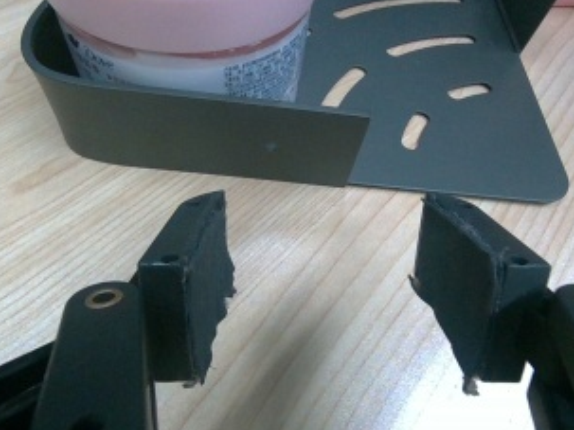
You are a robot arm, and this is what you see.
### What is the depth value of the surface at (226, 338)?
13.3 cm

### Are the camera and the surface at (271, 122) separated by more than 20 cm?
no

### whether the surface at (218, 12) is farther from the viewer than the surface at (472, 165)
no

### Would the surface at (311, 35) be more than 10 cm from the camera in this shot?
yes

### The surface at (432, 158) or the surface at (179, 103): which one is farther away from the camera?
the surface at (432, 158)

